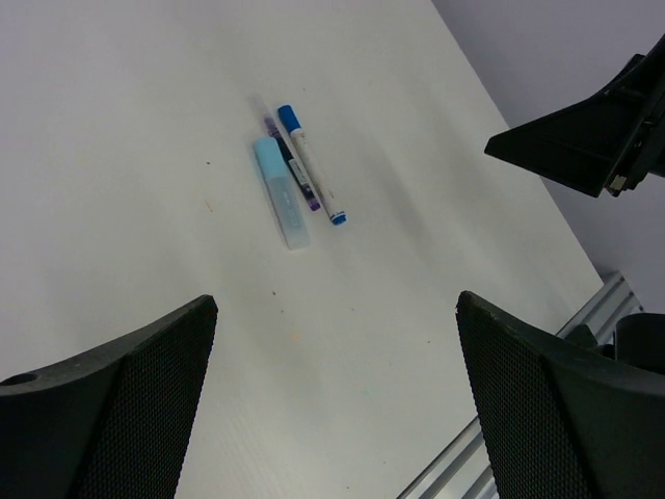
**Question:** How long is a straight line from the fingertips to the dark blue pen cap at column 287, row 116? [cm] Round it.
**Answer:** Estimated at 34 cm.

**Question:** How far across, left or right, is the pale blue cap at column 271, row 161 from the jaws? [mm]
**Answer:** I'd say 63 mm left.

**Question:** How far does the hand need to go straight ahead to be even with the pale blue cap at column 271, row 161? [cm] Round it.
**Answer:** Roughly 24 cm.

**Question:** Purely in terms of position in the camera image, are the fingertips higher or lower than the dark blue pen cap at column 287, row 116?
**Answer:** The fingertips are lower in the camera image.

